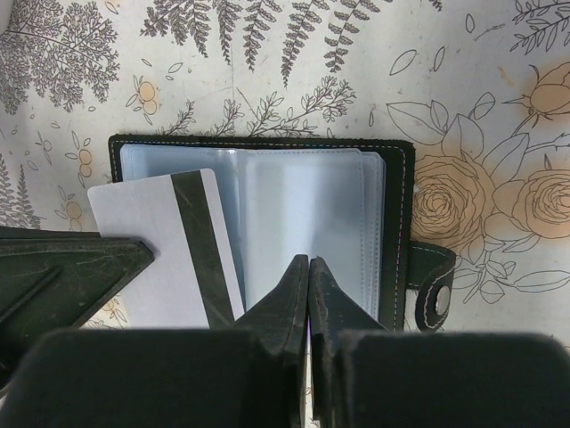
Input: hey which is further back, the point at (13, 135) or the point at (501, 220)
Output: the point at (13, 135)
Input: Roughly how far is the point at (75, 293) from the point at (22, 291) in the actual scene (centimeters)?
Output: 2.0 centimeters
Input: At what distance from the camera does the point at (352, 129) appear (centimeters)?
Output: 16.1 centimeters
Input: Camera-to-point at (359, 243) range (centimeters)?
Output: 16.0 centimeters
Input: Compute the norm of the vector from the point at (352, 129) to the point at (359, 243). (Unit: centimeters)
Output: 4.8 centimeters
